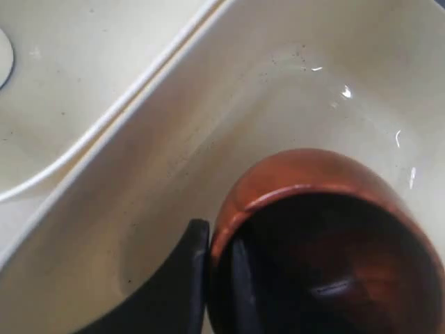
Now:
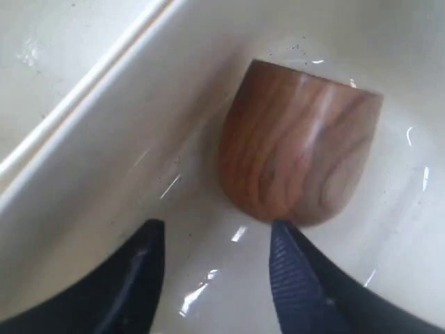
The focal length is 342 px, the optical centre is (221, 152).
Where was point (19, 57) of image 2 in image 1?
[40, 59]
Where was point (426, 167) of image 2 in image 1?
[413, 167]
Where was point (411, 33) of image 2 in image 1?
[400, 45]
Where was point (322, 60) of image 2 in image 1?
[321, 67]
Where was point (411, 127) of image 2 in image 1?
[399, 131]
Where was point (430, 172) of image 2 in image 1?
[416, 172]
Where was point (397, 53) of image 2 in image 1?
[387, 62]
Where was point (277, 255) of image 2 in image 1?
on the gripper
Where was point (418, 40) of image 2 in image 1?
[405, 51]
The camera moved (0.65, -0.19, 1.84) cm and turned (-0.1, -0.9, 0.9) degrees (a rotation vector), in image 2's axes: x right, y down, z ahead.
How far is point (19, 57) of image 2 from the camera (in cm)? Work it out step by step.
Match in image 1: (40, 59)
Lens distortion: small
Without the rotation = (40, 59) rotated by (0.1, 0.9, -0.9) degrees = (45, 62)
Parallax in x = 45 - 19 = 26 px
Pixels from centre = 45 - 221 = -176 px
Depth = (focal length * move right - pixels from centre * move ahead) / parallax = (342 * 0.65 - (-176) * 1.84) / 26 = (222.3 - (-323.84)) / 26 = 546.14 / 26 = 21.0 cm
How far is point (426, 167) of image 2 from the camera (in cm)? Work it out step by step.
Match in image 1: (413, 167)
Lens distortion: small
Without the rotation = (413, 167) rotated by (0.1, 0.9, -0.9) degrees = (420, 163)
Parallax in x = 420 - 426 = -6 px, too small to triangulate
Estimated depth: about 22.1 cm
